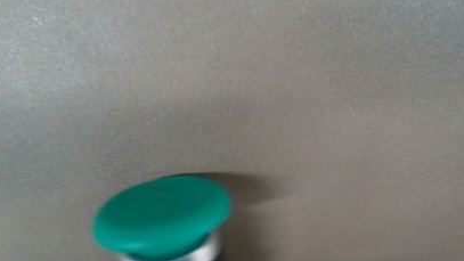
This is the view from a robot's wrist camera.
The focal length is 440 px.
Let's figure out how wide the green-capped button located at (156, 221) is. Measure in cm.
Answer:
About 3.7 cm.
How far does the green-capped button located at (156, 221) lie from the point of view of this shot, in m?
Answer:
About 0.110 m.
